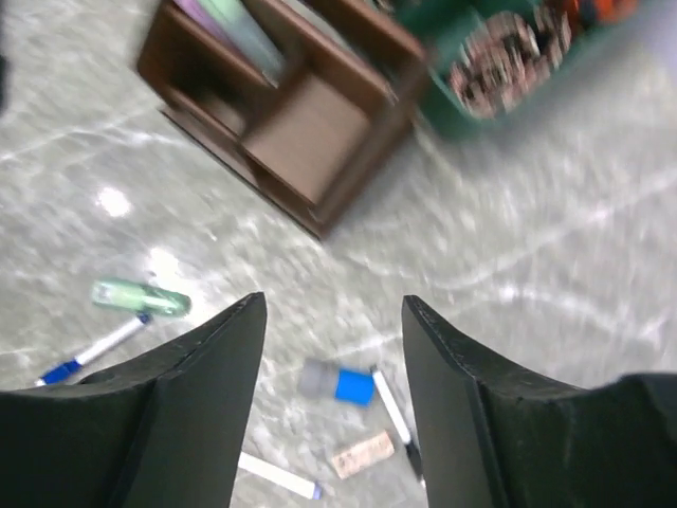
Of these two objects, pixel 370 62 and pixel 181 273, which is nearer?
pixel 370 62

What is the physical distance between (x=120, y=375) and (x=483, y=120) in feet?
1.027

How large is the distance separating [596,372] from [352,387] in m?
0.229

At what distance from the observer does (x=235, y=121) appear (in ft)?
1.269

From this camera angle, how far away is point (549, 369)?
38.5 centimetres

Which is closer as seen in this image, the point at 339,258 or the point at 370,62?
the point at 370,62

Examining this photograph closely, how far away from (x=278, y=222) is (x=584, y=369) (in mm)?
318

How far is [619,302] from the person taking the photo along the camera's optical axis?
0.391 meters

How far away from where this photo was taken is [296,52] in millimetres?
290

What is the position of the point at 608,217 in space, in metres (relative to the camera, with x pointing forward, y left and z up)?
(0.397, -0.253, 0.033)

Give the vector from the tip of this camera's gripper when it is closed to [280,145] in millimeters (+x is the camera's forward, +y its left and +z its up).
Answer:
(162, 44, 98)

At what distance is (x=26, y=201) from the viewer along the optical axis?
0.396 metres

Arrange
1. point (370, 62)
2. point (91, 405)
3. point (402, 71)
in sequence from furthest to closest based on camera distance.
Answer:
point (370, 62)
point (402, 71)
point (91, 405)

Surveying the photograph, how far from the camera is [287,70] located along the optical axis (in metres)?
0.290

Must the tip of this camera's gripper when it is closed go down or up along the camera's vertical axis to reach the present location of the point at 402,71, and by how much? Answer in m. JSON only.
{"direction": "up", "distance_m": 0.148}

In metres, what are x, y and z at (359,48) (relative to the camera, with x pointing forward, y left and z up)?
(0.316, -0.010, 0.155)

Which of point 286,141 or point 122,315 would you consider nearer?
point 286,141

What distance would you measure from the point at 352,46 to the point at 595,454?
13.32 inches

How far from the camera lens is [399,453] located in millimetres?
377

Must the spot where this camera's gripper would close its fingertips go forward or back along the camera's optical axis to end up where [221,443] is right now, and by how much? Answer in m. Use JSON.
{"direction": "back", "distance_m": 0.049}

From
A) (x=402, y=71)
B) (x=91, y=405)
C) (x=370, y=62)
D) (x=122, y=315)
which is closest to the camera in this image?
(x=91, y=405)

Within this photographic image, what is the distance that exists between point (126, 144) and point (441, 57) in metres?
0.320

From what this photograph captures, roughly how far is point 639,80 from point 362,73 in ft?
1.042

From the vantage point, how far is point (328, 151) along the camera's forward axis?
1.022 feet

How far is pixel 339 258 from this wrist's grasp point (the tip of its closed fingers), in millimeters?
244

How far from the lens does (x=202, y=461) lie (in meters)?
0.088

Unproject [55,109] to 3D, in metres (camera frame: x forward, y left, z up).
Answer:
(0.404, 0.286, 0.140)
